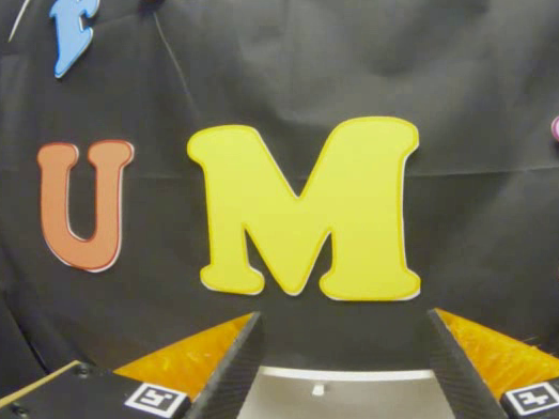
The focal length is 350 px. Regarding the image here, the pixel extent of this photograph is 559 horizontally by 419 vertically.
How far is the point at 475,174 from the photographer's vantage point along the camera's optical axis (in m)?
0.411

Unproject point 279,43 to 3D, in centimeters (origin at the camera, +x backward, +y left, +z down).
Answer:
(-48.4, 1.1, -29.8)

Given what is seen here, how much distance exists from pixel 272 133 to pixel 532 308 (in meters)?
0.503

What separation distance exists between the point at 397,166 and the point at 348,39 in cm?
24.0

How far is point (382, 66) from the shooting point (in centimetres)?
44.4

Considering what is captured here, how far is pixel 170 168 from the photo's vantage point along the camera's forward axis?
56.4 cm

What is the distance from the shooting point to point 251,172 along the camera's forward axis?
511 mm

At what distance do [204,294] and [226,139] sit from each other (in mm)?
296

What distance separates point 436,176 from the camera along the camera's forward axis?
1.411ft

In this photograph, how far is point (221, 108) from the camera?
520mm

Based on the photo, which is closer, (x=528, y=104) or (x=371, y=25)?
(x=528, y=104)

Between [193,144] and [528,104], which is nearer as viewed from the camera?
[528,104]

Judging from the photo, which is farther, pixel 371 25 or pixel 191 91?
pixel 191 91

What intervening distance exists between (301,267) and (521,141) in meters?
0.389

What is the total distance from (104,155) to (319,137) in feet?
1.440

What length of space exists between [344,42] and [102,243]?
24.27 inches

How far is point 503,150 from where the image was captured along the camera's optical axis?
392 millimetres

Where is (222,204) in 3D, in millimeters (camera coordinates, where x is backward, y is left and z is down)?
(-533, 90, -7)

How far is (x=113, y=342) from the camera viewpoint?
2.085 feet

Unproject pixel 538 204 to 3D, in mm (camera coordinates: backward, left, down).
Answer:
(-373, -355, 5)

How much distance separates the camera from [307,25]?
0.471 metres
